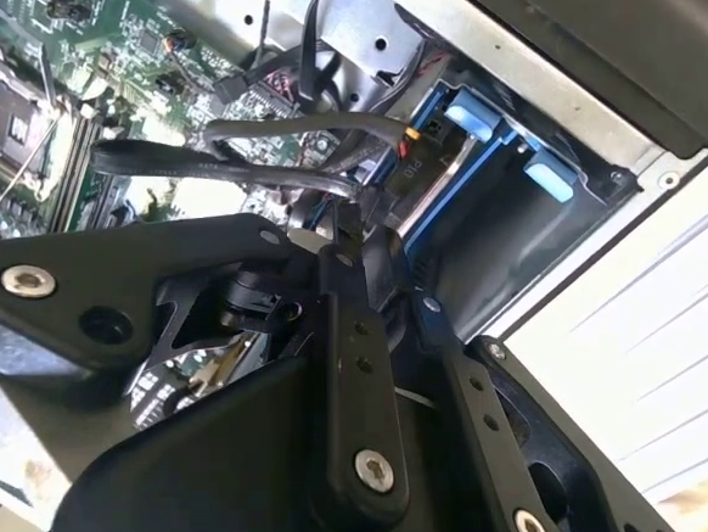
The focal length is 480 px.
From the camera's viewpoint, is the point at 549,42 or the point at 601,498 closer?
the point at 601,498

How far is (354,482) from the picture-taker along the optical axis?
0.061 m

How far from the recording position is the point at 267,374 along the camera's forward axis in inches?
3.17

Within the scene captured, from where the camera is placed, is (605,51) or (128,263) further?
(605,51)

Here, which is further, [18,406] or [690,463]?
[690,463]

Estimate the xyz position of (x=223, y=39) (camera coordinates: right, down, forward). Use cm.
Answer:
(-8.4, -14.6, 30.4)

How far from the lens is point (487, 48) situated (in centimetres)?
13.0

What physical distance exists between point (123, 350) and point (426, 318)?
2.63 inches

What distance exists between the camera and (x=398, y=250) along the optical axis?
14.0 centimetres

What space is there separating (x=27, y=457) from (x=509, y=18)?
0.138m

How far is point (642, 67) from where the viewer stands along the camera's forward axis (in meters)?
0.123

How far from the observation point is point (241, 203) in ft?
1.114

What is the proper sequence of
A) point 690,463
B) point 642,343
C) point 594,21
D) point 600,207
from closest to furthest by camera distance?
1. point 594,21
2. point 600,207
3. point 642,343
4. point 690,463

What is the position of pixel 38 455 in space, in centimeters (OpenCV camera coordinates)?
(-4.1, 2.5, 6.2)

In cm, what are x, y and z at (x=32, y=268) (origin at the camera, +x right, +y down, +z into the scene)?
(-4.7, 0.0, 6.9)

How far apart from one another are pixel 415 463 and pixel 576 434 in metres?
0.039

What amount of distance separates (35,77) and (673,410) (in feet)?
1.739

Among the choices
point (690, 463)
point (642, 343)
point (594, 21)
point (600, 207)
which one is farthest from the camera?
point (690, 463)

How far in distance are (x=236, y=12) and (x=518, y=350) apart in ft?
1.023

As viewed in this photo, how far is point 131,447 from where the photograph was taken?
6.0 cm

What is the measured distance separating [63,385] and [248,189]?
0.282 metres

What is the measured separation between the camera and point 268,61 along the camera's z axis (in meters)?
0.281

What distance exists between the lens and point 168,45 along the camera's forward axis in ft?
0.935
